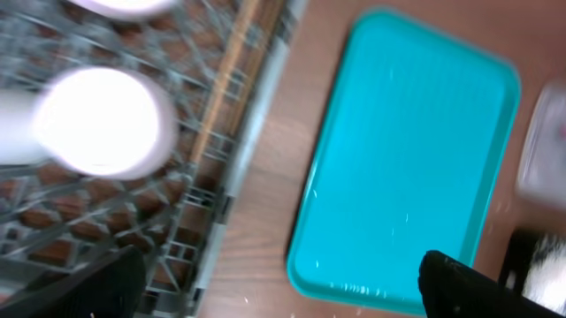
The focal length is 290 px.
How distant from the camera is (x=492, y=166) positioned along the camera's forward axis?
47.4cm

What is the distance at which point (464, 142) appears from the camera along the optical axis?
0.466 m

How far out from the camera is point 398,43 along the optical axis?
429mm

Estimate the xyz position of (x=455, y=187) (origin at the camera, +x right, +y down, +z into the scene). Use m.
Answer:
(0.281, 0.045, 0.466)

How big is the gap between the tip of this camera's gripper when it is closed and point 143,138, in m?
0.230

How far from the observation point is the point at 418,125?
0.446 metres

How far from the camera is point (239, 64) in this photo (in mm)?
369

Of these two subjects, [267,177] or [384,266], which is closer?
[267,177]

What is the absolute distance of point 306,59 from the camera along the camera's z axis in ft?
1.326

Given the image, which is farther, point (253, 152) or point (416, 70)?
point (416, 70)

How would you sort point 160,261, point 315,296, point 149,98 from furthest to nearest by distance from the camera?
point 315,296
point 160,261
point 149,98

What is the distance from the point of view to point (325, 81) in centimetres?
41.2

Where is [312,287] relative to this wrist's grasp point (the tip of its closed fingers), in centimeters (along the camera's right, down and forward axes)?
(4.3, 15.2, 32.0)

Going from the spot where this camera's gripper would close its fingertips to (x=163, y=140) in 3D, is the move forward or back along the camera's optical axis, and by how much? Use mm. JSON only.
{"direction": "forward", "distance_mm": 187}

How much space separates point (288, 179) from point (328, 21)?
23.3cm

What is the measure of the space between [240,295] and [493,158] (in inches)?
18.10

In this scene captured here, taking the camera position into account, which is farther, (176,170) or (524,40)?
(524,40)

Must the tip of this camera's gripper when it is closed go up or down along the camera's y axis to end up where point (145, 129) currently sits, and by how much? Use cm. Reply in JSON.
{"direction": "up", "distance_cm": 6.3}

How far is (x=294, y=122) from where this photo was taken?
15.90 inches

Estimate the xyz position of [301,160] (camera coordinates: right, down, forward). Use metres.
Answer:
(0.024, 0.001, 0.408)

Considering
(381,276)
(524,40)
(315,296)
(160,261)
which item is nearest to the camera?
(160,261)

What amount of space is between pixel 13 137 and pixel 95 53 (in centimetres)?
13.7

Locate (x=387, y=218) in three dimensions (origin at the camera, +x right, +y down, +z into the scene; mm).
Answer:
(160, 90, 440)

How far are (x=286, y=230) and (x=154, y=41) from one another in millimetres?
298

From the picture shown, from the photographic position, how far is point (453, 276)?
0.256ft

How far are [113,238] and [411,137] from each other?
0.438 meters

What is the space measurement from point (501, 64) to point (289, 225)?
1.455 feet
